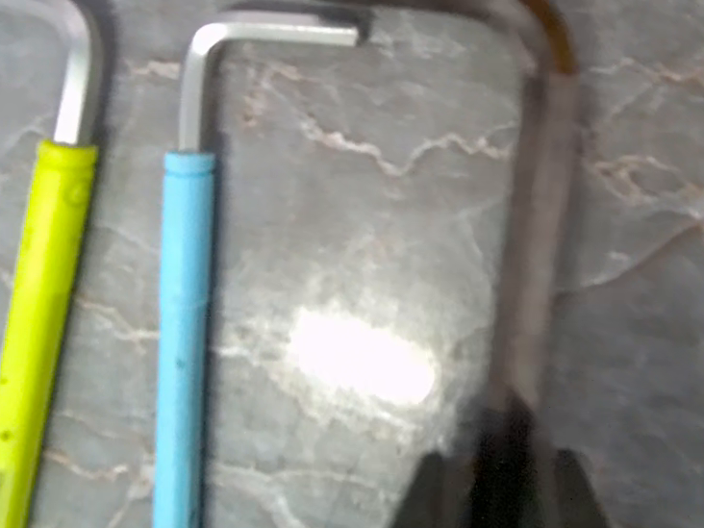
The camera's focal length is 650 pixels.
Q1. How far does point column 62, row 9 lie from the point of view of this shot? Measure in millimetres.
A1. Approximately 110 millimetres.

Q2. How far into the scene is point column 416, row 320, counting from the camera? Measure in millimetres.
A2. Approximately 102 millimetres.

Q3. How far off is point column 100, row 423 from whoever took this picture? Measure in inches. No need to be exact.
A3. Approximately 5 inches.

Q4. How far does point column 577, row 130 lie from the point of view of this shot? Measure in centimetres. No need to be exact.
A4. Approximately 9 centimetres.

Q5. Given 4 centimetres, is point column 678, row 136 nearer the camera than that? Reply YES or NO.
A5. NO.

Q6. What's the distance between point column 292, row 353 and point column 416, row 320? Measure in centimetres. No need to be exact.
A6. Approximately 2 centimetres.

